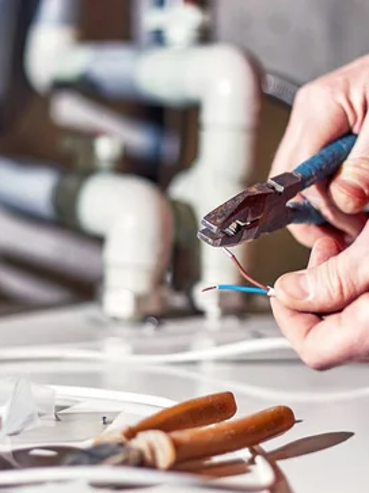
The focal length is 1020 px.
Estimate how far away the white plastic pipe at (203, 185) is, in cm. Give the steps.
Edges: (199, 46), (199, 287)
Physical size ≈ 21.9 cm
Size in the image = 287 - 46 = 241 px
Distance from the camera = focal length × physical size / size in the image = 1020 × 21.9 / 241 = 92.7 cm
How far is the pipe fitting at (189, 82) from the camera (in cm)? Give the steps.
Edges: (135, 76), (261, 89)
Physical size ≈ 11.3 cm
Size in the image = √((261 - 135)² + (89 - 76)²) = 127 px
Distance from the camera = focal length × physical size / size in the image = 1020 × 11.3 / 127 = 90.8 cm
